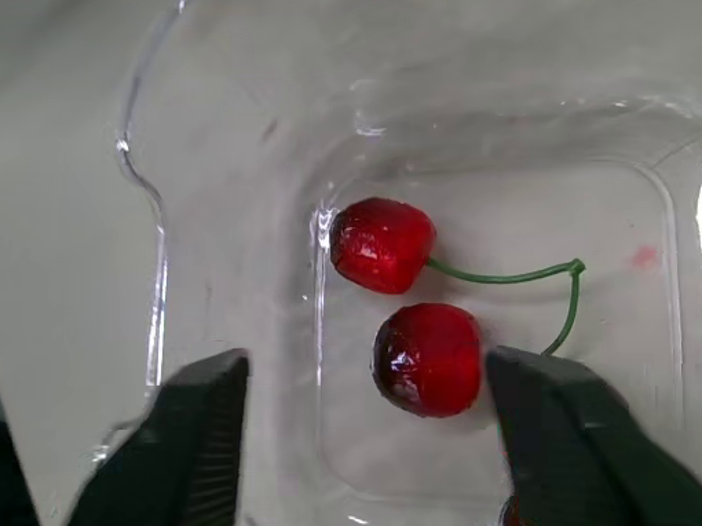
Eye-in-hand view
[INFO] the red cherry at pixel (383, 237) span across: 3 cm.
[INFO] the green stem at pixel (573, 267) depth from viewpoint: 15 cm.
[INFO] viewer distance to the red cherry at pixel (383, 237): 14 cm.
